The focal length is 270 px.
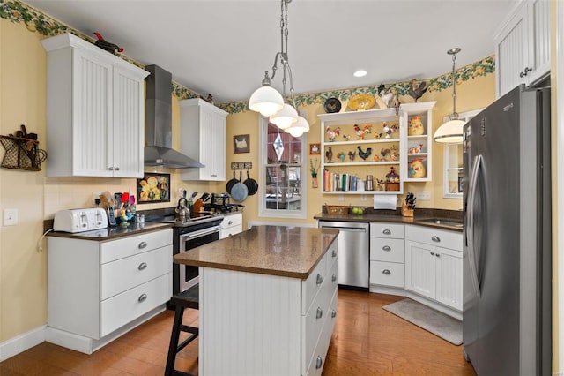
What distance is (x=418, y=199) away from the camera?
11.8 ft

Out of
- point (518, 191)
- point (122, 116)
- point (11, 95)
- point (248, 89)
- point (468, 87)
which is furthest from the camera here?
point (248, 89)

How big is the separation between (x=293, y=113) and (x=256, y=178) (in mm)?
2609

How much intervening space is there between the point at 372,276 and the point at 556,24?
9.26 ft

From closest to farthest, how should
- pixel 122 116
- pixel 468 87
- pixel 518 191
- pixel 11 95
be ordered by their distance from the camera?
pixel 518 191
pixel 11 95
pixel 122 116
pixel 468 87

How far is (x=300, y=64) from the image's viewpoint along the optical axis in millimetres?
3100

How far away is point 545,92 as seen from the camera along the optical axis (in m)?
1.20

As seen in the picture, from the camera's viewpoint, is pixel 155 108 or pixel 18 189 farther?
pixel 155 108

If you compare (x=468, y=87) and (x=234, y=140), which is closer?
(x=468, y=87)

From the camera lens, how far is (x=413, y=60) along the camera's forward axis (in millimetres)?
2998

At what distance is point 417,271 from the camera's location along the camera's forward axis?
303cm

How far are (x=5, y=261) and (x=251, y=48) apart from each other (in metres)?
2.73

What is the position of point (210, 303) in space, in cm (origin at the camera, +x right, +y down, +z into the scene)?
(-39, 62, 144)

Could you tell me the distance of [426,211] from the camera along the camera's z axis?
11.6 feet

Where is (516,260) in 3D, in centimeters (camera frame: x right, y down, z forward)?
(109, 34, 125)

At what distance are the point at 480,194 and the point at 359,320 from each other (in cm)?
166

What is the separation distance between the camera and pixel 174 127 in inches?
147

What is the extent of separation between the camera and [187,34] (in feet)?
8.19

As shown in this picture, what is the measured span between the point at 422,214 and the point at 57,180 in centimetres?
402

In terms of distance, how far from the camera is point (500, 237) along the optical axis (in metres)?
1.39

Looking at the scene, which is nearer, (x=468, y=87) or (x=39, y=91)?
(x=39, y=91)

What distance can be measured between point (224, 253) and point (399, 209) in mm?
2879

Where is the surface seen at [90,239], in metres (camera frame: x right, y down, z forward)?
(-1.49, 0.40, 2.09)
